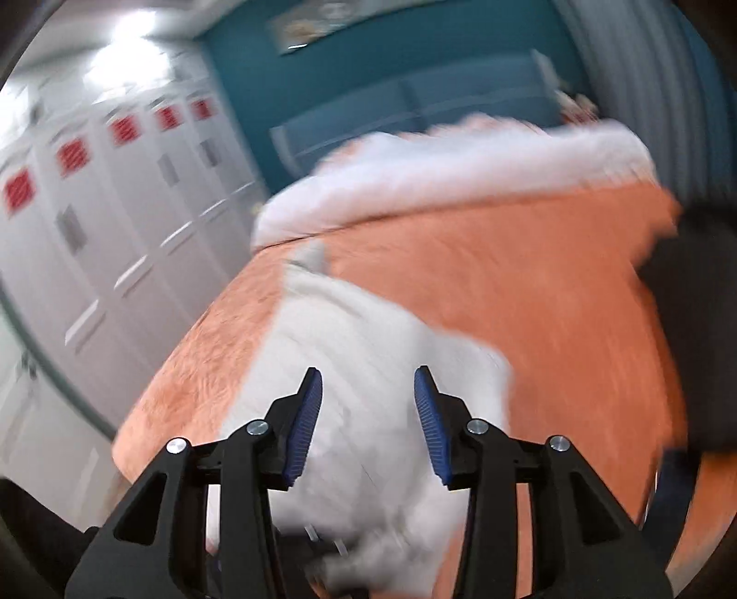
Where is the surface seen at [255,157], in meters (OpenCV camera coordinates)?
(-1.000, -1.255, 2.163)

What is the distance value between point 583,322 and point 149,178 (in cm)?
211.0

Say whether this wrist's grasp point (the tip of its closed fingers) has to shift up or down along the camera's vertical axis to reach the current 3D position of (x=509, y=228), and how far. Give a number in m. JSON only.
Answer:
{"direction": "up", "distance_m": 0.229}

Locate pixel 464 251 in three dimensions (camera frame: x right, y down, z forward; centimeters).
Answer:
(23.8, -12.0, 68.1)

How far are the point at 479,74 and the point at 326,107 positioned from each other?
3.522 feet

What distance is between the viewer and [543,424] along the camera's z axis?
11.45 inches

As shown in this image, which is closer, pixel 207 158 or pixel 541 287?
pixel 541 287

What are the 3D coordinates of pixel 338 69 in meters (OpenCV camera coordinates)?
(-0.216, -1.630, 1.526)

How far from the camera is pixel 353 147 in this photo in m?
1.575

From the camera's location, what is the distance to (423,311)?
559 mm

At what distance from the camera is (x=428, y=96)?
1.477 metres

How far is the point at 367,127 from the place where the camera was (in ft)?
5.531

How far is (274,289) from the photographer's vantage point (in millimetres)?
911

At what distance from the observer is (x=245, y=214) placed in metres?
2.112

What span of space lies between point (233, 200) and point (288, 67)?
1.168 m

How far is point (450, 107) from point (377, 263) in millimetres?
1409

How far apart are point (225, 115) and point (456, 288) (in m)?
2.524

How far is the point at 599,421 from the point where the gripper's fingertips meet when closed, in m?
0.341

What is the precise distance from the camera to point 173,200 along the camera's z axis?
4.809ft

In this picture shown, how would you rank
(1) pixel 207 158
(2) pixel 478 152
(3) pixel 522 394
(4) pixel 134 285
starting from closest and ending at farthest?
(3) pixel 522 394 → (2) pixel 478 152 → (4) pixel 134 285 → (1) pixel 207 158

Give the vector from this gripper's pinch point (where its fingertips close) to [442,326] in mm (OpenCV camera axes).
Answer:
(134, 12, 379)

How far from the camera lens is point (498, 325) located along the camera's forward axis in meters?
0.457

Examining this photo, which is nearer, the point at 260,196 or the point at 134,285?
the point at 134,285

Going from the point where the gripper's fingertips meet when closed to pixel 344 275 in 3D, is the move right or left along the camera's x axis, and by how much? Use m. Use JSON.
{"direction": "left", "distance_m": 0.071}

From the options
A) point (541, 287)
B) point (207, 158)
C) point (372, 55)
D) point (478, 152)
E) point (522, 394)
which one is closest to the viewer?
point (522, 394)

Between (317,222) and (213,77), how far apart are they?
7.003 feet

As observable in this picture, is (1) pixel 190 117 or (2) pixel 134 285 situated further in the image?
(1) pixel 190 117
